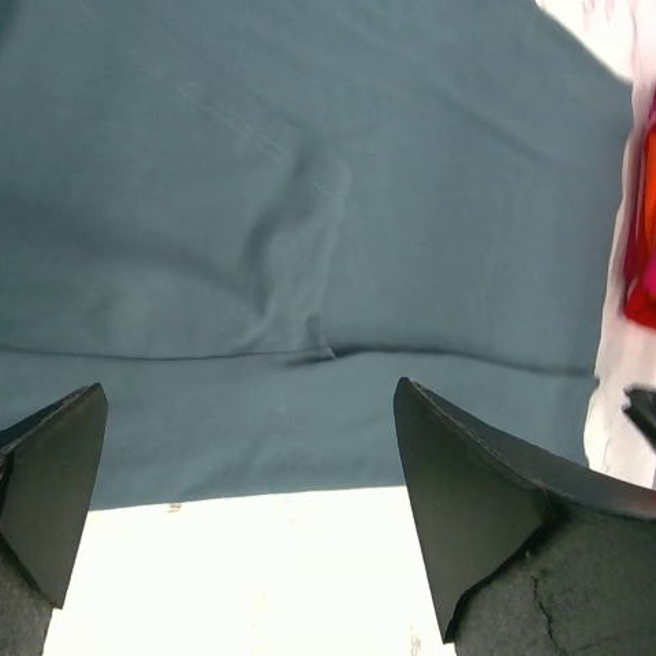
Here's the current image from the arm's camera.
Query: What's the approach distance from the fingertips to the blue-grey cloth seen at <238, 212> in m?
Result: 0.149 meters
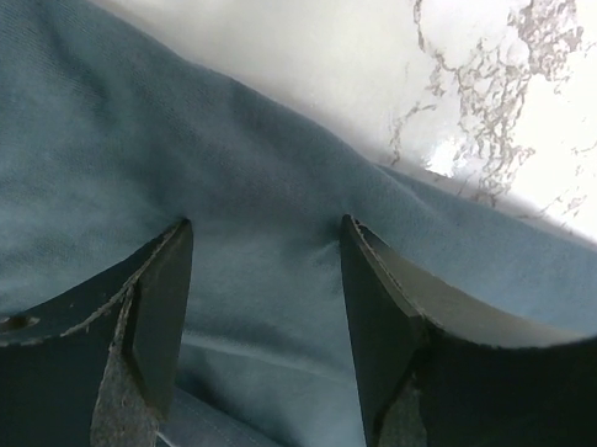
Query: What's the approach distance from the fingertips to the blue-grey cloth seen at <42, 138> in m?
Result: 0.011 meters
